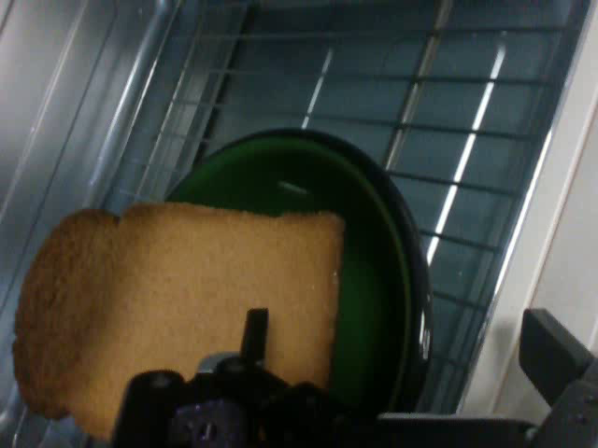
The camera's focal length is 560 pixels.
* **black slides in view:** no
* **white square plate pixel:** not visible
